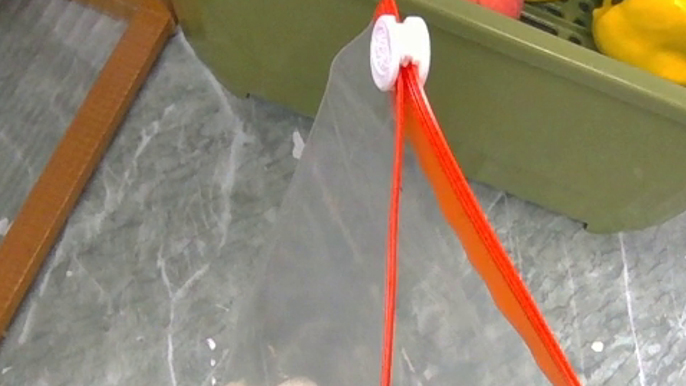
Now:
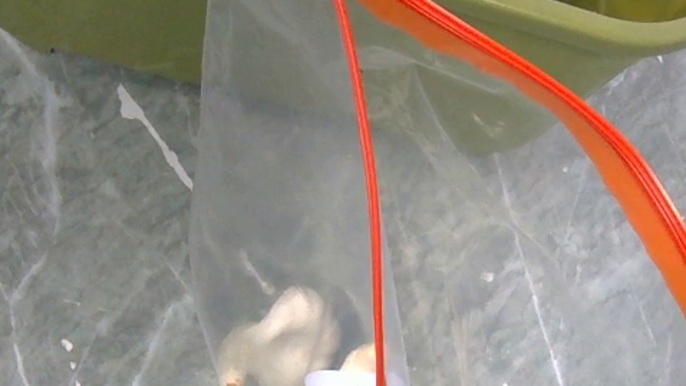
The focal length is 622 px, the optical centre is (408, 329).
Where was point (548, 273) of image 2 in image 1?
[658, 353]
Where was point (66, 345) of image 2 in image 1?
[210, 344]
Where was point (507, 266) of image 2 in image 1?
[617, 339]
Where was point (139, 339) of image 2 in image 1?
[272, 349]
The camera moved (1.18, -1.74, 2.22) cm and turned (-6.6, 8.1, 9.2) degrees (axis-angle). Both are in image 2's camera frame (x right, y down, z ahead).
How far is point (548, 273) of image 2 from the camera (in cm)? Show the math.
Same point in image 1: (658, 353)
Lens distortion: small
With the camera's turn undone = (658, 353) rotated by (6.6, -8.1, -9.2) degrees = (557, 250)
Shift in y = 250 − 273 = -23 px
Pixels from centre = 250 − 329 = -79 px
Depth = (focal length × move down − pixels from centre × move ahead) / shift = (622 × (-1.74) − (-79) × 2.22) / (-23) = (-1082.28 − (-175.38)) / (-23) = -906.9 / (-23) = 39.4 cm
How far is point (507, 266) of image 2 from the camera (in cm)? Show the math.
Same point in image 1: (617, 339)
Lens distortion: small
With the camera's turn undone = (617, 339) rotated by (6.6, -8.1, -9.2) degrees = (518, 243)
Shift in y = 243 − 266 = -23 px
Pixels from centre = 243 − 329 = -86 px
Depth = (focal length × move down − pixels from centre × move ahead) / shift = (622 × (-1.74) − (-86) × 2.22) / (-23) = (-1082.28 − (-190.92)) / (-23) = -891.36 / (-23) = 38.8 cm
